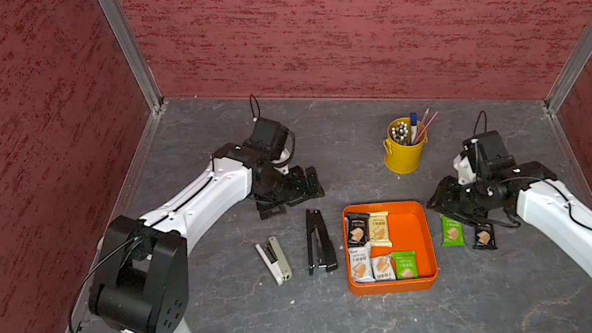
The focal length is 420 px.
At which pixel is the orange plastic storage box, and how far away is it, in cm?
(389, 245), 94.0 cm
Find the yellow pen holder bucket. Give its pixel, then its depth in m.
(401, 159), 1.041 m
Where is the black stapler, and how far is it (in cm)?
(321, 253), 91.3 cm
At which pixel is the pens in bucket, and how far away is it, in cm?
(411, 133), 104.5 cm
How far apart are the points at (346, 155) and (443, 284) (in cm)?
40.4
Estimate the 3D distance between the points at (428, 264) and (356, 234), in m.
0.170
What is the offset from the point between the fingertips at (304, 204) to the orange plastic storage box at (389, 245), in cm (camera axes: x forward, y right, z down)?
4.4, 18.9, 9.9
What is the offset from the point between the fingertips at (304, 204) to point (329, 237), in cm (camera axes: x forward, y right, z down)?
4.6, 5.4, 8.3
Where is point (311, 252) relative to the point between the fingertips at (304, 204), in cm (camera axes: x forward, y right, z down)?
2.0, 1.5, 10.8
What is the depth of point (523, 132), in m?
1.171
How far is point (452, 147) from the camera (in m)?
1.136
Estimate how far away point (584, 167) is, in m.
1.139
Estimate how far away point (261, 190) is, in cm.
74.4
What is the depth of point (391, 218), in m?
0.983
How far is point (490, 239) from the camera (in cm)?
94.5
